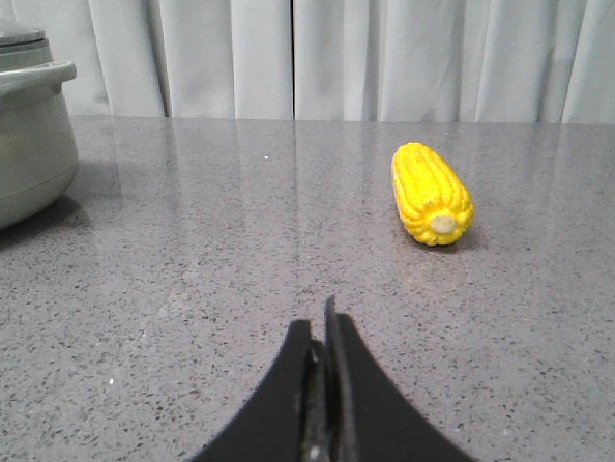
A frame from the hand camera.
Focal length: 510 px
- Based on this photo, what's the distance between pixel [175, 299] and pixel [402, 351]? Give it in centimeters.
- 13.9 cm.
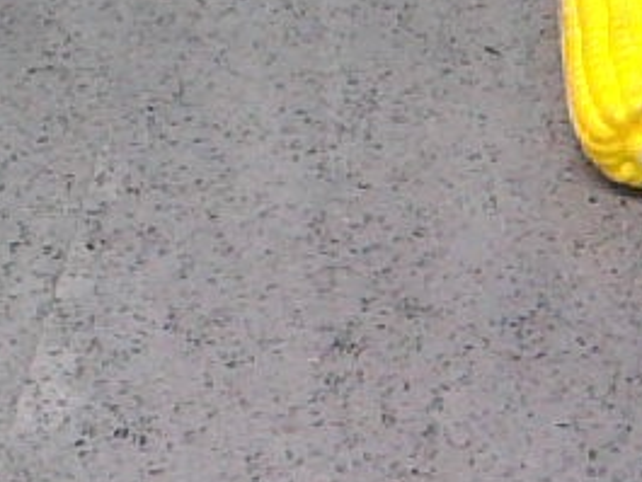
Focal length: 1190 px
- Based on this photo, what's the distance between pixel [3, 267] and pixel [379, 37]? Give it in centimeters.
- 15.2 cm.
